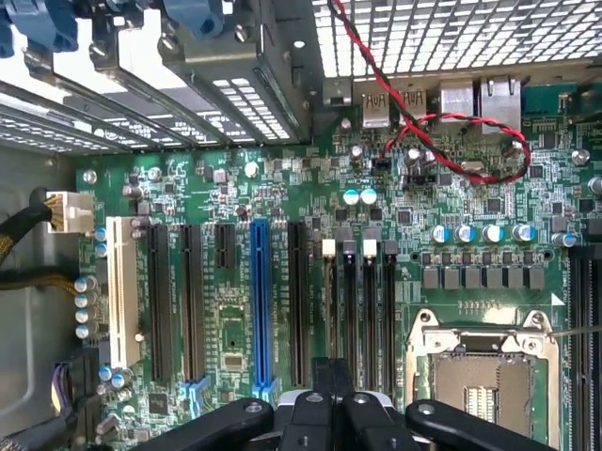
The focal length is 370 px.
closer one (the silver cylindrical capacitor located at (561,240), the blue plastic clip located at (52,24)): The blue plastic clip
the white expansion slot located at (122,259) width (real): 1.6 cm
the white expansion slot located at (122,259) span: 8.5 cm
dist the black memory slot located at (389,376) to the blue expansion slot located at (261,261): 9.4 cm
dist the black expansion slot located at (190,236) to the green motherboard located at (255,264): 4.0 cm
